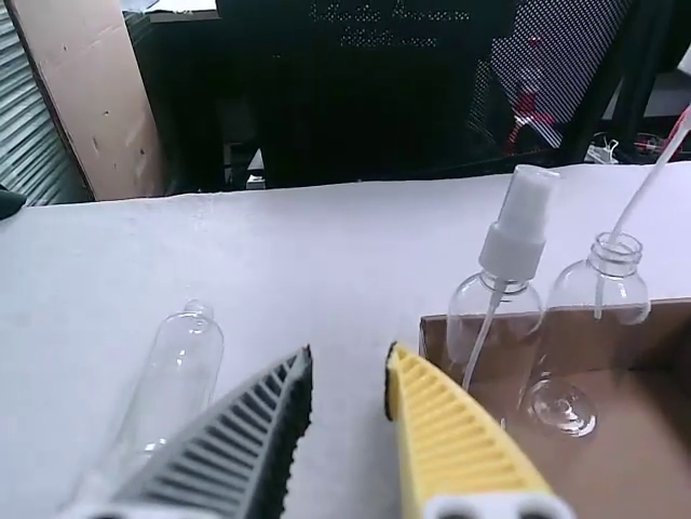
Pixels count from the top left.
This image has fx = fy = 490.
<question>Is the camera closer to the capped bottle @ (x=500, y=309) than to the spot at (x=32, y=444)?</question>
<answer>yes</answer>
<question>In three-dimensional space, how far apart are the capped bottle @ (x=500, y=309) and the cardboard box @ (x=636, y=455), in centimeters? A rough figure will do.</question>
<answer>12cm</answer>
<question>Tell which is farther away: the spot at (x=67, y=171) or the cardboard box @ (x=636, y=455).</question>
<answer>the spot at (x=67, y=171)</answer>
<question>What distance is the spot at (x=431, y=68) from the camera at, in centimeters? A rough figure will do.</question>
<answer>55cm</answer>
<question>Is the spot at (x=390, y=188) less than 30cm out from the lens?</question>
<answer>no</answer>
